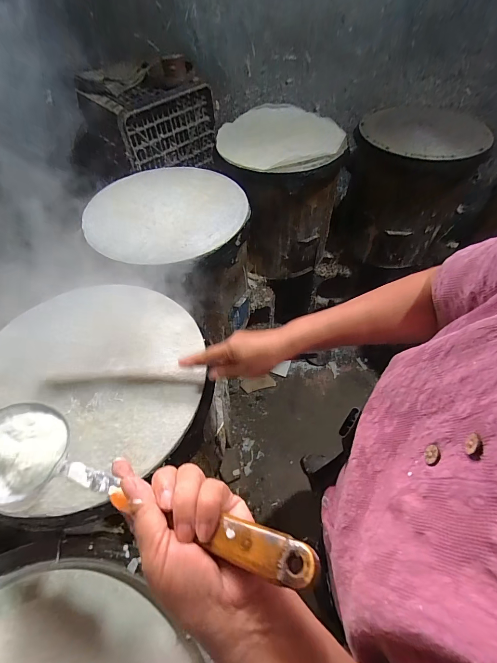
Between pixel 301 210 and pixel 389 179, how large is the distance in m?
0.255

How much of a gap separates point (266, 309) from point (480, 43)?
118.7cm

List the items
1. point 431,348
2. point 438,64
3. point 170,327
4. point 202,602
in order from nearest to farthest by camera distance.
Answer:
point 202,602 < point 431,348 < point 170,327 < point 438,64

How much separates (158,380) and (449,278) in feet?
1.280

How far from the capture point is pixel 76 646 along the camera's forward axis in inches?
16.03

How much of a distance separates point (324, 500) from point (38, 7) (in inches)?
48.32

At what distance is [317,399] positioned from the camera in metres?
1.271

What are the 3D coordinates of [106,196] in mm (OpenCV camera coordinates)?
(-325, -308, 713)

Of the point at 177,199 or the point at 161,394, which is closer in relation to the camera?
the point at 161,394

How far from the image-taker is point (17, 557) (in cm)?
43.0

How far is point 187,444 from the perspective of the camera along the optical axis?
1.395 ft

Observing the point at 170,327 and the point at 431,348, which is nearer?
the point at 431,348

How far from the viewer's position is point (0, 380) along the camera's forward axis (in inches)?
18.01

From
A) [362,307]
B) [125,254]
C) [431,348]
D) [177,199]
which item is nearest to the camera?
[431,348]

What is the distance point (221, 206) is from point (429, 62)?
3.520ft

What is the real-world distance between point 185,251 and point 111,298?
179mm

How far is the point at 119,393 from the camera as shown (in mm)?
443

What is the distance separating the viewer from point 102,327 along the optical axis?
501 mm

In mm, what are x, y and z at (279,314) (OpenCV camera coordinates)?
(136, -74, 1381)

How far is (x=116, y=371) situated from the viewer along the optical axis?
44.6 cm

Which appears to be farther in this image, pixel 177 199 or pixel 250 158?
pixel 250 158

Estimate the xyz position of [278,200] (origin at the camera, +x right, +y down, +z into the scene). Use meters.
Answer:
(0.080, -0.350, 0.830)

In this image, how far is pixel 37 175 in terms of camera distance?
2.705ft
